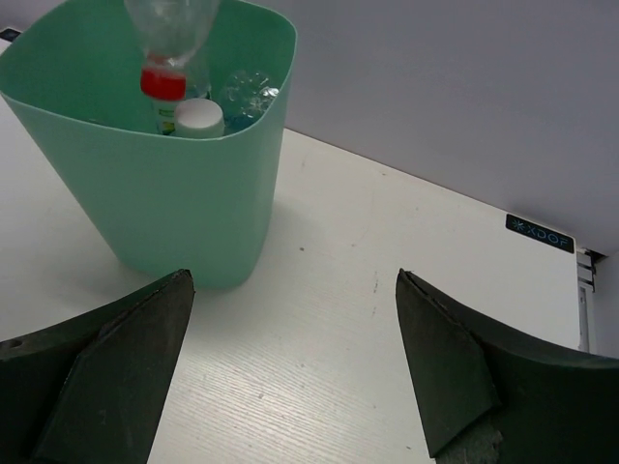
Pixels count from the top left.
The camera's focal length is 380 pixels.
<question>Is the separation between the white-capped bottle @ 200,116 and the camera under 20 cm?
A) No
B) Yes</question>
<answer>A</answer>
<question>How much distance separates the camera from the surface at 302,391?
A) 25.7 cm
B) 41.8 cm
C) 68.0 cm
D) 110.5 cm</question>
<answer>B</answer>
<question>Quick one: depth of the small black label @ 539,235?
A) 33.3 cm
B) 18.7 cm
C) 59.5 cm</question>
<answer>C</answer>
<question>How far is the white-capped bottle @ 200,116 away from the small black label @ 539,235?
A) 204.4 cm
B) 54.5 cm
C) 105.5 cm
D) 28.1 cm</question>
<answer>B</answer>
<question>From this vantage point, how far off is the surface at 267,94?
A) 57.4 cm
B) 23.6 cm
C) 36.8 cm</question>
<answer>C</answer>
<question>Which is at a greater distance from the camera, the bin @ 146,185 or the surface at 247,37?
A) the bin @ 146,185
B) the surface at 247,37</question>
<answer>B</answer>
